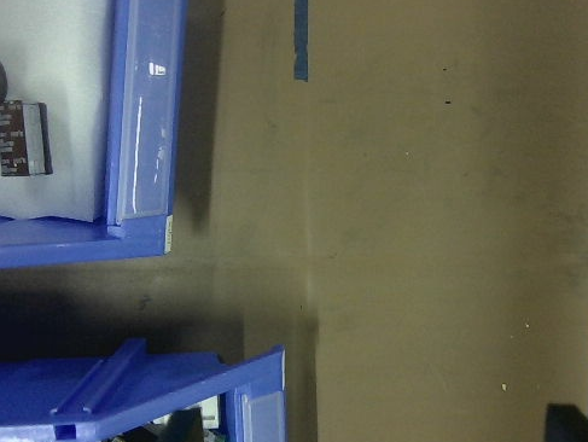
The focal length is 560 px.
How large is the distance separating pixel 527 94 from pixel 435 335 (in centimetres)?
19.4

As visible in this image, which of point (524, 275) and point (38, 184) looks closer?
point (38, 184)

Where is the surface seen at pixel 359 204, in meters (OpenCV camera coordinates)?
(0.049, -0.012, 0.414)

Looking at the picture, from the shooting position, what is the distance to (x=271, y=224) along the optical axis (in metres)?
0.416

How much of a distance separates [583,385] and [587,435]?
1.180ft

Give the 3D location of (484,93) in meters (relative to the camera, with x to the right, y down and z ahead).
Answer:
(0.141, -0.094, 0.404)

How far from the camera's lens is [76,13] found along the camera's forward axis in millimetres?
356

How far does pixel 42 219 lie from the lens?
1.212ft

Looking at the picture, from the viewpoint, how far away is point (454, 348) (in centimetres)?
42.8

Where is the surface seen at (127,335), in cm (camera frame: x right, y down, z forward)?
(-12.3, 8.5, 42.5)

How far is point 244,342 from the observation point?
1.399 ft

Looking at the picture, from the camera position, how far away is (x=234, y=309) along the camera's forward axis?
0.424 metres

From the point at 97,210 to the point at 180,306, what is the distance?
0.097 metres

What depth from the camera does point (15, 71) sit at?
1.168 feet

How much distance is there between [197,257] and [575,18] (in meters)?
0.330

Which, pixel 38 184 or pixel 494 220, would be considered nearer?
pixel 38 184

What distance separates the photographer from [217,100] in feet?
1.327

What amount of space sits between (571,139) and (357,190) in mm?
166

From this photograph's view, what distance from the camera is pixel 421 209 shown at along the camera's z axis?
415mm

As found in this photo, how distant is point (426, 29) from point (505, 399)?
0.291 m
